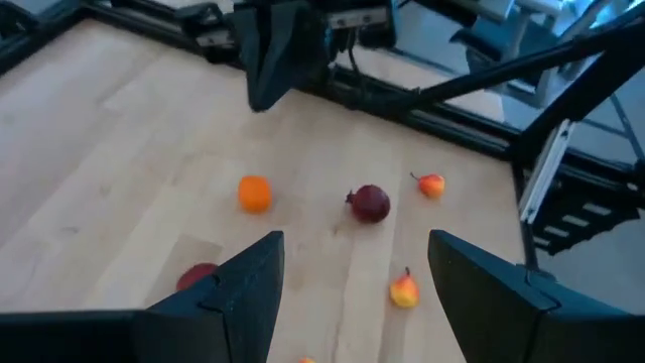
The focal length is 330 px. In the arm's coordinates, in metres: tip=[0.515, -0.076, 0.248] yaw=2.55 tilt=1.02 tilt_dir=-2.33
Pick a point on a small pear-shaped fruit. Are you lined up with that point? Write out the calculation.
Small pear-shaped fruit: pixel (404, 288)
Spot straight below the gripper: below the picture
Gap right in the picture ~ 0.135 m
Gap up in the picture ~ 0.072 m
Picture right, in the arm's axes = (cos(yaw), sin(yaw)) = (cos(2.55), sin(2.55)) = (-0.830, 0.558)
Picture up, in the arm's axes = (-sin(yaw), cos(yaw)) = (-0.558, -0.830)
Move = gap right * picture right + gap up * picture up = 0.135 * (-0.830, 0.558) + 0.072 * (-0.558, -0.830) = (-0.152, 0.016) m
New position = tip + move = (0.515, -0.076) + (-0.152, 0.016) = (0.363, -0.060) m
Distance to move = sqrt((-0.152)**2 + 0.016**2) = 0.153 m
Lined up (within 0.02 m)? 0.153 >= 0.02, so no
